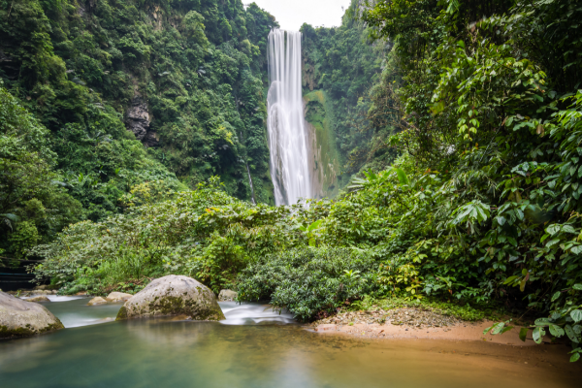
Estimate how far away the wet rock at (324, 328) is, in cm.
421.5
